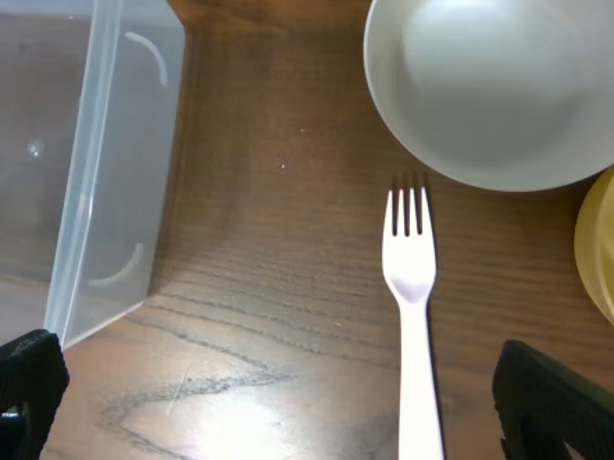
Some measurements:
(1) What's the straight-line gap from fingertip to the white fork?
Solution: roughly 14.8 cm
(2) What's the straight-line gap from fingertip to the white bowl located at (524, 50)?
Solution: roughly 20.9 cm
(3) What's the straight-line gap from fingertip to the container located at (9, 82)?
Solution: roughly 25.9 cm
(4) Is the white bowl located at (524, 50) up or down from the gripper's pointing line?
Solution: up
